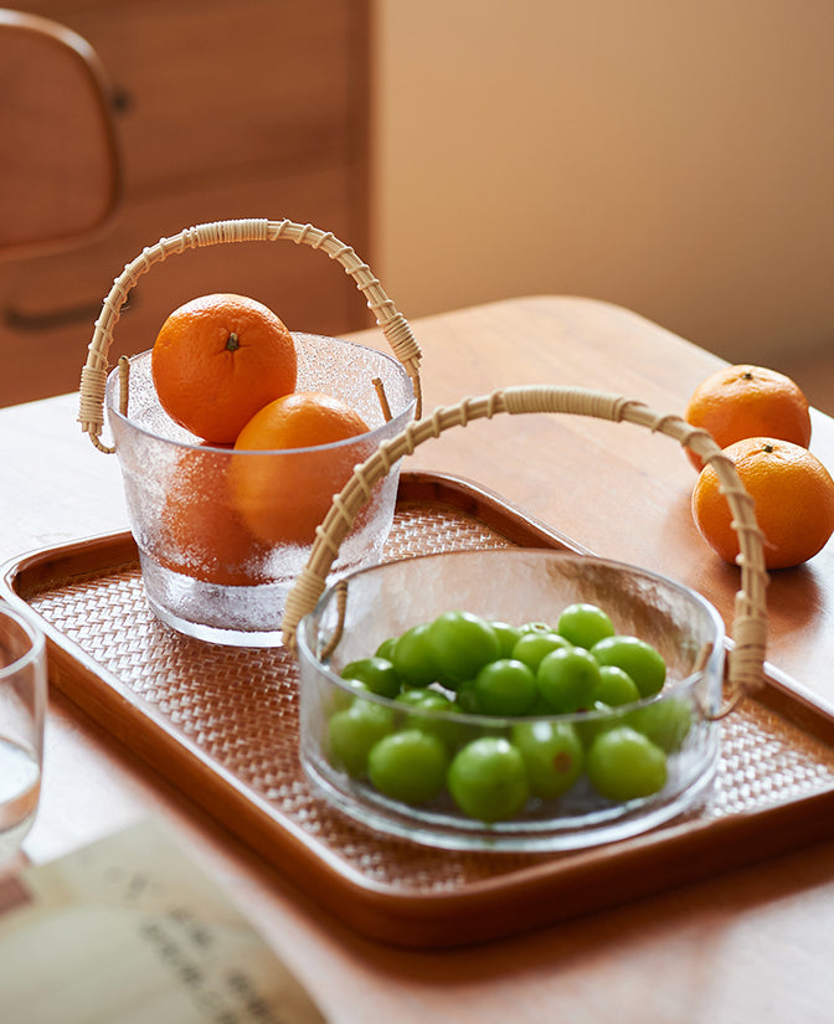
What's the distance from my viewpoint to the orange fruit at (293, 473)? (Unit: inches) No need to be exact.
It's roughly 41 in from the lens.
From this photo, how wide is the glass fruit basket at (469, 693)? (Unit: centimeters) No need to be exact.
I'd put it at 20 cm.
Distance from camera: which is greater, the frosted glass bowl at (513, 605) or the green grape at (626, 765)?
It would be the frosted glass bowl.
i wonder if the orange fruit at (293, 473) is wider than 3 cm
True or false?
True.
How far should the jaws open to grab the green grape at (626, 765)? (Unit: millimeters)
About 34 mm across.
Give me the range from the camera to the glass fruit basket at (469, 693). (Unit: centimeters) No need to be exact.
I'd say 93 cm.
